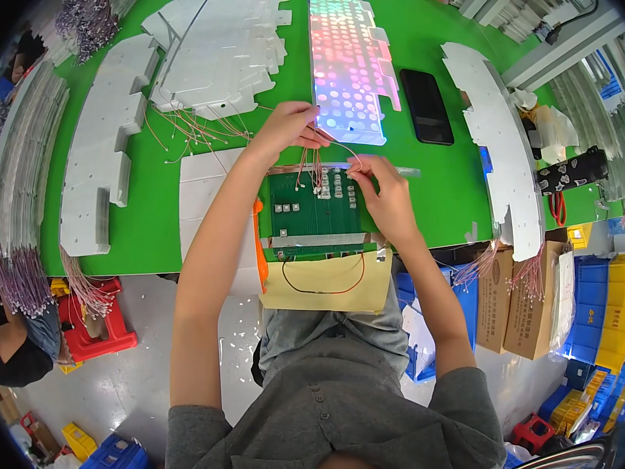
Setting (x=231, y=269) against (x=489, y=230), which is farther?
(x=489, y=230)

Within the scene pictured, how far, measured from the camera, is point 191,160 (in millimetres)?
318

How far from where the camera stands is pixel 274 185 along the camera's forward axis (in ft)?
1.05

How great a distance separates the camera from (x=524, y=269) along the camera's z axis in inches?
14.02

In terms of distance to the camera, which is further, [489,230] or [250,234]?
[489,230]

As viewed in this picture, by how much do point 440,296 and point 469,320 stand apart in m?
0.91

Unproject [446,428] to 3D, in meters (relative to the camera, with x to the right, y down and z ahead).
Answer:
(0.136, 0.201, 0.158)

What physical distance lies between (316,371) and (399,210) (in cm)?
27.8

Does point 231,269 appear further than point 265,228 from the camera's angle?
No

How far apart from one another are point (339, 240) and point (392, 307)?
0.738 ft

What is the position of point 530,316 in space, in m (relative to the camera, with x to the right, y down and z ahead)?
(0.828, 0.313, 0.594)

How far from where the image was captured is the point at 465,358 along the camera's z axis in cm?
27.6

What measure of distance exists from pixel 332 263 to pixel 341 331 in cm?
20.0

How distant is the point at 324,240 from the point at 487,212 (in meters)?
0.30

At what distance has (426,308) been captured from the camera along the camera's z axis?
1.043ft

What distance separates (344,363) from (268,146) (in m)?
0.34

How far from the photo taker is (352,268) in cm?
32.2

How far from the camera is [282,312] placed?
0.47 metres

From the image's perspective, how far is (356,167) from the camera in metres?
0.31

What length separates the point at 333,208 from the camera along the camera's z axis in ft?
1.06

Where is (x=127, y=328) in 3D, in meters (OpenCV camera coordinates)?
(-0.922, 0.454, 0.863)
